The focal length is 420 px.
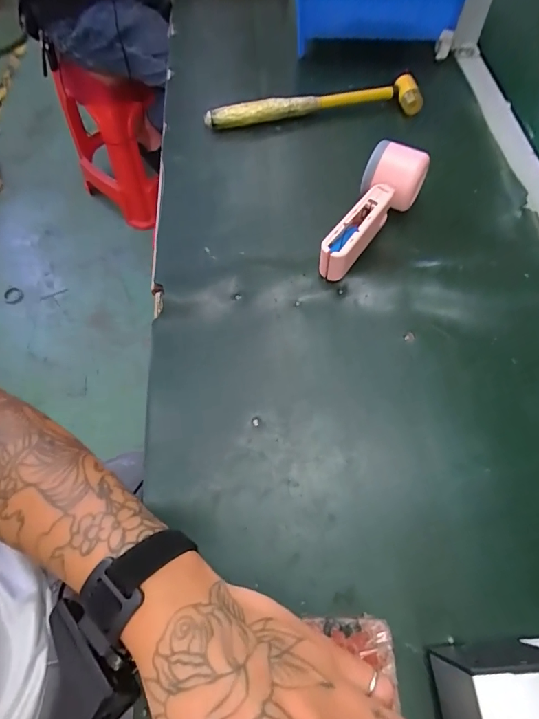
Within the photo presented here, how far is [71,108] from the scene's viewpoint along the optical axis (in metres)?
1.112

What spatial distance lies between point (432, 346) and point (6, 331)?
1255 mm

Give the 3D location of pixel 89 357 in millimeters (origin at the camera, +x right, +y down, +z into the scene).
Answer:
(-516, -5, 1215)

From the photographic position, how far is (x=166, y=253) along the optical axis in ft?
1.426

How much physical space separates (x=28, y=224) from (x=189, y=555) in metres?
1.377

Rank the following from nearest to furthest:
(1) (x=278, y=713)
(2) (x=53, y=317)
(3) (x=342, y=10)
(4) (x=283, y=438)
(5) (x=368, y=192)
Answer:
(1) (x=278, y=713), (4) (x=283, y=438), (5) (x=368, y=192), (3) (x=342, y=10), (2) (x=53, y=317)

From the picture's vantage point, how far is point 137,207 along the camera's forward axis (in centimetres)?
131.1

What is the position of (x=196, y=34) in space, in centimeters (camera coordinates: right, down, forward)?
(-9.9, -44.0, 57.5)

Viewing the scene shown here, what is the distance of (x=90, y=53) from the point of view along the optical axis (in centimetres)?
91.3

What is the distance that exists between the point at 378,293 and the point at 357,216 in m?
0.075

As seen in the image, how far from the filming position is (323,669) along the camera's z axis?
0.222 m

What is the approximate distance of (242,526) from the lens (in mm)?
329

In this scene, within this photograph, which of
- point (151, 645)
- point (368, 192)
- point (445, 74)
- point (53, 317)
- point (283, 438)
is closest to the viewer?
point (151, 645)

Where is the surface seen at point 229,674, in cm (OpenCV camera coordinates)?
(-1.9, 15.4, 20.8)

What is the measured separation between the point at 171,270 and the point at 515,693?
1.312 ft

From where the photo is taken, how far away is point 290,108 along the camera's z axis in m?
0.513

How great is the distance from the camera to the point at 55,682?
1.195 feet

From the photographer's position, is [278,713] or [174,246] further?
[174,246]

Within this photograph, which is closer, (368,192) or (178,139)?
(368,192)

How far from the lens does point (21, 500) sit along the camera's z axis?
10.78 inches

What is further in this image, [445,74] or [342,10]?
[445,74]

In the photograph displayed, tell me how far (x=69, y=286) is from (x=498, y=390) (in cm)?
123.1

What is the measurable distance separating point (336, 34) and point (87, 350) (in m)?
0.987
